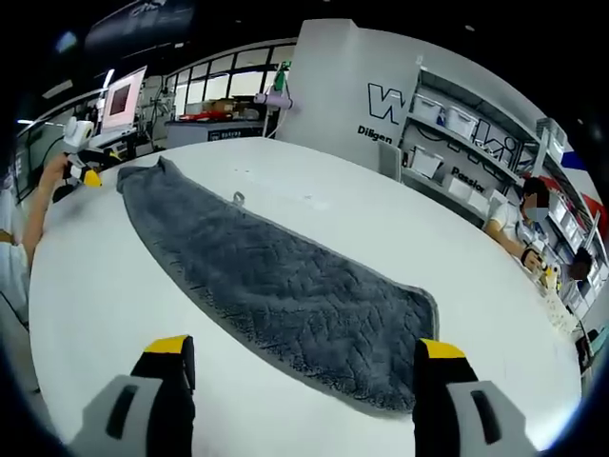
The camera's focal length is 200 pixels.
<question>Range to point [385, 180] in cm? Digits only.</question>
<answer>75</answer>
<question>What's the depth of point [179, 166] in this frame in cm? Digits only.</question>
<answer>48</answer>
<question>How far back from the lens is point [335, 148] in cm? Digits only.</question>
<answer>235</answer>
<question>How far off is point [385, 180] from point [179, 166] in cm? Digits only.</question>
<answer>77</answer>
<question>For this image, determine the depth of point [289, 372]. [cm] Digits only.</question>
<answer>14</answer>
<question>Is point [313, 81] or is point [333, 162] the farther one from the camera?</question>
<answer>point [313, 81]</answer>
